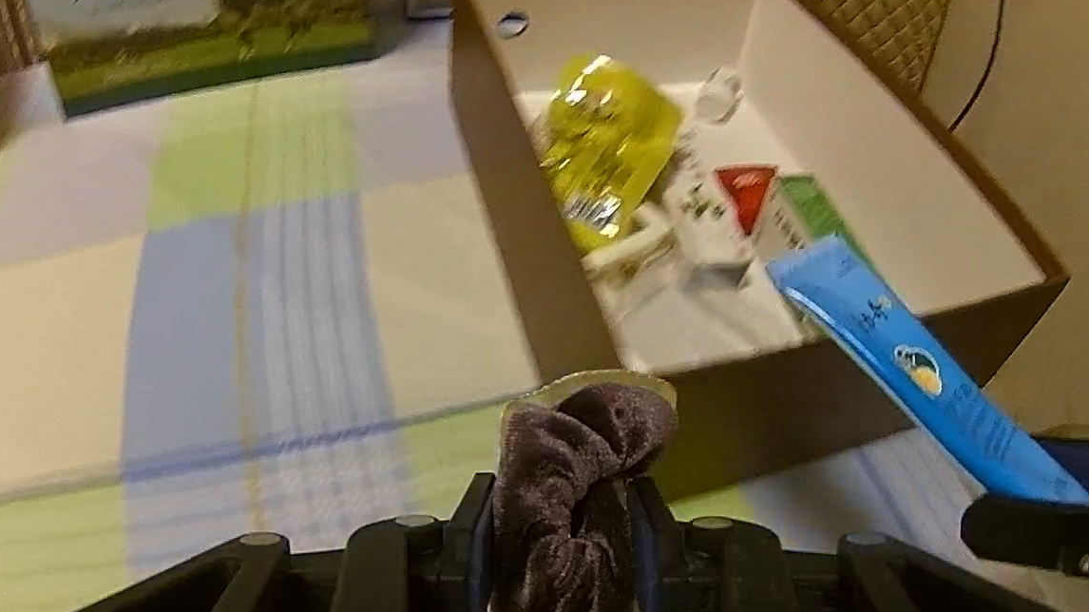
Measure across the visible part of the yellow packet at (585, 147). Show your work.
Real size ~ 7.2 cm
Endpoints: (545, 123), (650, 186)
Size in pixels = sqrt((650 - 545)**2 + (186 - 123)**2) = 122 px
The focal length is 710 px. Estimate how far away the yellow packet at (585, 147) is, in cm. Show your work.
Distance = focal length * real size / size in pixels = 710 * 7.2 / 122 = 41.9 cm
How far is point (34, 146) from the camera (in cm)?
43.4
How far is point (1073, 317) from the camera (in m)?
0.719
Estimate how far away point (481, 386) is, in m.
0.359
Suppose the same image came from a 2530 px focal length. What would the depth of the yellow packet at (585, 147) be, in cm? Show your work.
Distance = focal length * real size / size in pixels = 2530 * 7.2 / 122 = 149.3 cm
